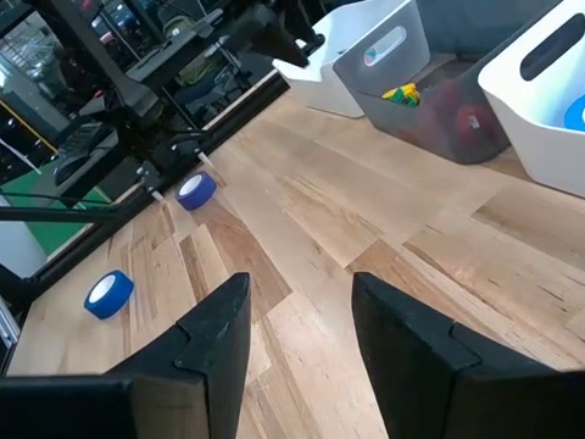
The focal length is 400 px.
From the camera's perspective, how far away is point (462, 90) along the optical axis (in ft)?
0.909

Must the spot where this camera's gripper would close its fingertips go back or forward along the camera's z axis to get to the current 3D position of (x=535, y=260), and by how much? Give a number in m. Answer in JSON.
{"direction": "forward", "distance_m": 0.127}

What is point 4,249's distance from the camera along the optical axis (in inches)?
120.86

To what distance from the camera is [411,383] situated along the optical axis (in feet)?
0.238

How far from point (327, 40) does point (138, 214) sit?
0.442 meters

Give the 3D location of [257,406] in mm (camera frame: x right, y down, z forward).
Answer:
(-24, 128, 267)

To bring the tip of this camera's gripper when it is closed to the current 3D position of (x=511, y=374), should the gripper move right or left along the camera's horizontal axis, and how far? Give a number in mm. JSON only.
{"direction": "right", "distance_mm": 25}

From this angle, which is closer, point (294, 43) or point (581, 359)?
point (581, 359)

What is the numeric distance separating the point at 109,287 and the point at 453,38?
1.642ft

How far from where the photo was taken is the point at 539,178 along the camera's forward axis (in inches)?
10.61

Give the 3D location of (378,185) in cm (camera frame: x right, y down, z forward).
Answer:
(7.9, -3.1, 37.2)

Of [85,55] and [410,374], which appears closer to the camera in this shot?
[410,374]

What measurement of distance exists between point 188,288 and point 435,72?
373mm

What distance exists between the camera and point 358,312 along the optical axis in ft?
0.322

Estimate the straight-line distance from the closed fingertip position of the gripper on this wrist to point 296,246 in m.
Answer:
0.263

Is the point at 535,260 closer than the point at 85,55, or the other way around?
the point at 535,260

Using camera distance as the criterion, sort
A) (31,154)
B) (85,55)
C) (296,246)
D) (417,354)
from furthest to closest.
(31,154) → (85,55) → (296,246) → (417,354)

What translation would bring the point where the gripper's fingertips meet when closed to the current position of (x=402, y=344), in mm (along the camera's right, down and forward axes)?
(17, 5, -34)

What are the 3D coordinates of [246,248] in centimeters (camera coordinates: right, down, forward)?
(-5.0, 3.1, 41.9)

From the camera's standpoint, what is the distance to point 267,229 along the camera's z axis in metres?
0.422

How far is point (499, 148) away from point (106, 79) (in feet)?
1.817

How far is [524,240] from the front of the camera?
249mm

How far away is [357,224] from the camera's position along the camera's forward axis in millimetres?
347

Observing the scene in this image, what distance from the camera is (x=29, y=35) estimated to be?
3047mm

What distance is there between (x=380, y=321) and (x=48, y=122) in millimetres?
3962

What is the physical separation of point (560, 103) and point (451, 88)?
0.077 m

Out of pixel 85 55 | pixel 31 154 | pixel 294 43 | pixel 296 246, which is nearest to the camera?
pixel 296 246
